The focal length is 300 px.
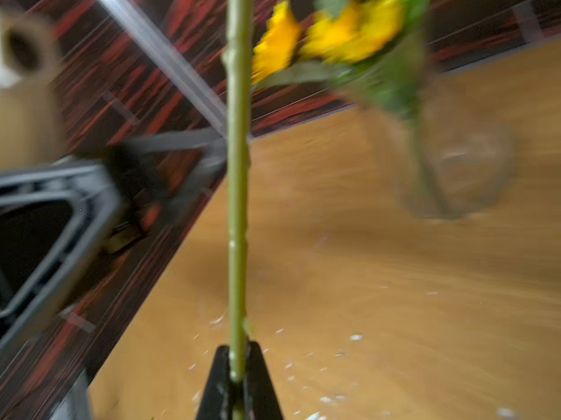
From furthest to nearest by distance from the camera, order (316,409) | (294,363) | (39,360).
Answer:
(39,360)
(294,363)
(316,409)

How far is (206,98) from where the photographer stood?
0.861 metres

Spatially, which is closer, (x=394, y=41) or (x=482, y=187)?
(x=394, y=41)

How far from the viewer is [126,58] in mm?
744

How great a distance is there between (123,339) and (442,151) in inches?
27.55

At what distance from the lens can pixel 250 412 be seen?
0.070 metres

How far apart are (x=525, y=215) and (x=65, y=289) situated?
0.356m

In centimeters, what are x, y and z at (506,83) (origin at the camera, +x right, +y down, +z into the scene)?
(26.9, -14.6, 41.1)

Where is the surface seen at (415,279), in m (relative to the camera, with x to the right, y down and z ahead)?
(0.130, 0.063, 0.331)

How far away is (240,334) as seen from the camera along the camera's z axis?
3.29 inches

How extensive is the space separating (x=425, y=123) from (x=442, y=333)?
171 mm

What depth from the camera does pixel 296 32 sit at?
27.5cm

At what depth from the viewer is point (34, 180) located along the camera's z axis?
0.305 ft

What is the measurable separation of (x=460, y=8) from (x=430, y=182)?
28.1 centimetres

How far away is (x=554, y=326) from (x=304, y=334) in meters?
0.210

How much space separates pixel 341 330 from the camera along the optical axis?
346 millimetres

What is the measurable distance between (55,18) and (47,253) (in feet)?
2.771

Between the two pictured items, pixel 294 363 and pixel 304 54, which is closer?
pixel 304 54

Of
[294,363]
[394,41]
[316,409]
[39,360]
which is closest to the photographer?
[394,41]

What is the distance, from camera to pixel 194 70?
0.810 metres

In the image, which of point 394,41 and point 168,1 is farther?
point 168,1

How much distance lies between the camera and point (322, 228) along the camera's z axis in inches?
18.09

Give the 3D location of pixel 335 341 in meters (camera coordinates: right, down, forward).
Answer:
(0.054, 0.129, 0.342)
